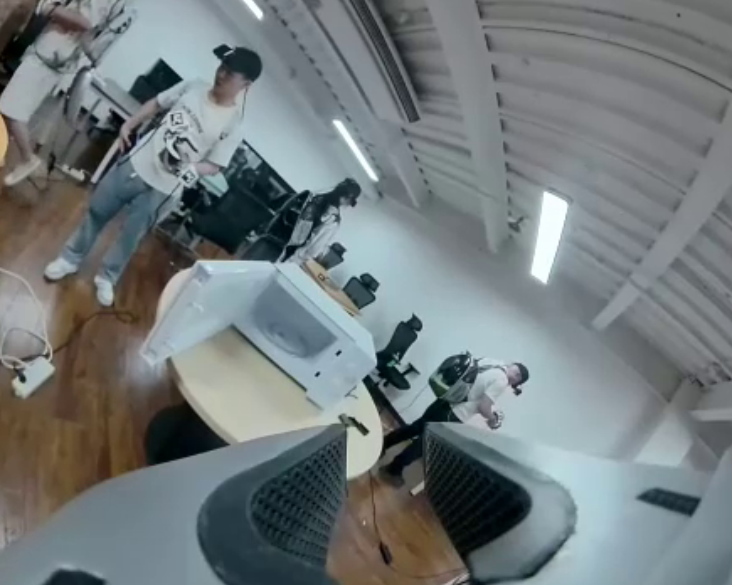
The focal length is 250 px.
pixel of the microwave:
(x=276, y=318)
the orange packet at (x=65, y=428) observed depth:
No orange packet in this image
